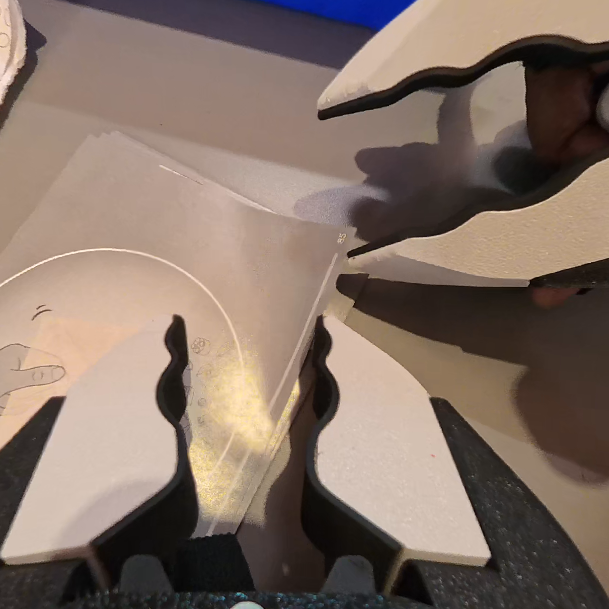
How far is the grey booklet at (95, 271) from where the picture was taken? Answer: Somewhere near 15.1 cm.
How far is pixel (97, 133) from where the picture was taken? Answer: Somewhere near 17.7 cm.
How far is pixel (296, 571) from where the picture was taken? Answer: Somewhere near 12.4 cm.
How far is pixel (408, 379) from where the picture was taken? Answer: Somewhere near 10.0 cm.
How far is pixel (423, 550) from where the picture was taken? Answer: Somewhere near 6.0 cm.
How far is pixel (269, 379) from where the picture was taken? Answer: Somewhere near 14.7 cm.
